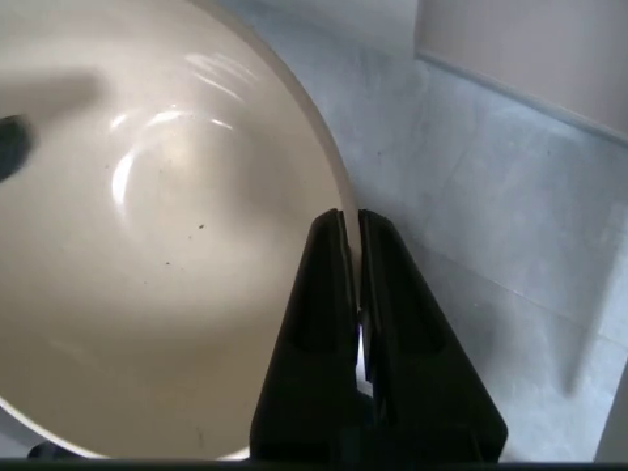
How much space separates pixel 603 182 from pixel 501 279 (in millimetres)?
212

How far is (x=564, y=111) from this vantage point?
565 mm

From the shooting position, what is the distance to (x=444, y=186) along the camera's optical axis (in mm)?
683

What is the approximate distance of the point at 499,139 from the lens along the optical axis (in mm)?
665

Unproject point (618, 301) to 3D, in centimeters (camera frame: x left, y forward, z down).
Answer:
(-46.9, 64.9, 10.2)

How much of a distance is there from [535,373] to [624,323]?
153mm

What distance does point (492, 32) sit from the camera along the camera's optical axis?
0.533m

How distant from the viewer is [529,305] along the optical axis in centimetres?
67.1

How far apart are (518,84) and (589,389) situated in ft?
1.582

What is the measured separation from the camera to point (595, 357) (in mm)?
657

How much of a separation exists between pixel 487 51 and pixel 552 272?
1.160 feet

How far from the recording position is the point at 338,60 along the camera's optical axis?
0.688m

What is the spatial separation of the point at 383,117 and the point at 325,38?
0.520 ft

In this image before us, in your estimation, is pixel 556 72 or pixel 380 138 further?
pixel 380 138

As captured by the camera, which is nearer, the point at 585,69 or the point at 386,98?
the point at 585,69

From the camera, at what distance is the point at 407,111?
0.681m

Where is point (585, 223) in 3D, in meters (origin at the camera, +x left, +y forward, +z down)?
(-0.420, 0.652, -0.019)

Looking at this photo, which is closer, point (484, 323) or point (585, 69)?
point (585, 69)

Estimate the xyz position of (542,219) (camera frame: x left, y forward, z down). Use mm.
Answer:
(-358, 662, -26)

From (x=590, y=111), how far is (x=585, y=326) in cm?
33.5

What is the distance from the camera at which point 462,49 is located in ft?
1.804
